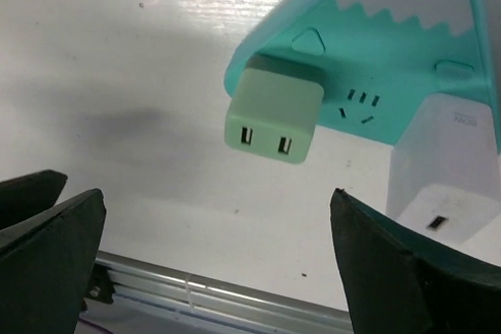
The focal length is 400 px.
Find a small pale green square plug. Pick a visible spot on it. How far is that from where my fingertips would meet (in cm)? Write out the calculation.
Where the fingertips would meet: pixel (215, 199), depth ≈ 14.9 cm
Small pale green square plug: pixel (274, 109), depth ≈ 17.9 cm
Forward = object depth - fingertip depth = 17.9 - 14.9 = 3.0 cm
Right of the fingertips ≈ 2.6 cm
Down from the fingertips ≈ -3.7 cm
Straight-line distance = √(forward² + right² + down²) = √(3.0² + 2.6² + (-3.7)²) = 5.4 cm
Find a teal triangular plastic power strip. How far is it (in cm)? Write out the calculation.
Pixel: (382, 65)
Edges: (255, 29), (487, 29)
Span in the image = 487 - 255 = 232 px
Real span ≈ 11.4 cm
Distance from the camera = focal length × real span / span in the image = 400 × 11.4 / 232 = 19.7 cm
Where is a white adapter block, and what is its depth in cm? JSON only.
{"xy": [446, 197], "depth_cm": 16.0}
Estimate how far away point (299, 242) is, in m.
0.340
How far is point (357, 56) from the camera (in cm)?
18.6
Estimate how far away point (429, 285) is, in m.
0.074
